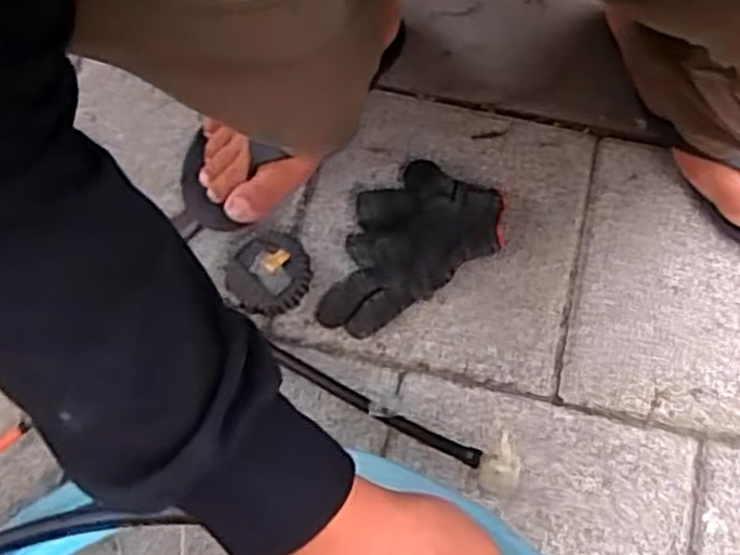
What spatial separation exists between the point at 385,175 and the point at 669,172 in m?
0.256

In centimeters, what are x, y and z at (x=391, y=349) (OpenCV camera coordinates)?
(1.8, 6.1, 65.0)

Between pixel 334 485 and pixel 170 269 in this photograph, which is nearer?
pixel 170 269

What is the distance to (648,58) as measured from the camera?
2.021 feet

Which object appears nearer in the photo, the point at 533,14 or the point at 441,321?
the point at 441,321

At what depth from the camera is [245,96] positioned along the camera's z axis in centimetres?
51.6

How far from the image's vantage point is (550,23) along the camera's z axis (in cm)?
72.0

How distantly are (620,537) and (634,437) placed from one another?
0.078m

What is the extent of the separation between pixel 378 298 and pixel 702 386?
0.279m

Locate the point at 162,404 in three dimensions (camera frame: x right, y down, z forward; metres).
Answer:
(-0.083, 0.051, 0.315)

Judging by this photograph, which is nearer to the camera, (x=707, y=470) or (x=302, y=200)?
(x=707, y=470)

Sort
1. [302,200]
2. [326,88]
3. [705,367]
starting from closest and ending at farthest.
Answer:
[326,88] → [705,367] → [302,200]

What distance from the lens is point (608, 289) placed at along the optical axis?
64.8 centimetres

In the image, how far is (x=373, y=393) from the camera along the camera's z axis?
0.643m

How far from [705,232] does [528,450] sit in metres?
0.247

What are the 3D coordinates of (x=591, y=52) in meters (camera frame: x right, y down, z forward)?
(0.212, -0.216, 0.713)

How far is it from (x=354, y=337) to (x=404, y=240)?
9.3 cm

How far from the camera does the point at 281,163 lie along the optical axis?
65.5 cm

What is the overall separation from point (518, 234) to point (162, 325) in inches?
16.51

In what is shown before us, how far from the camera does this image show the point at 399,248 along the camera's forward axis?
2.135 feet

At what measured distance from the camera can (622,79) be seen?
27.76 inches

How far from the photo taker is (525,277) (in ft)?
2.154

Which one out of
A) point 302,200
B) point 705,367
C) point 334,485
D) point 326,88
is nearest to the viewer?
point 334,485
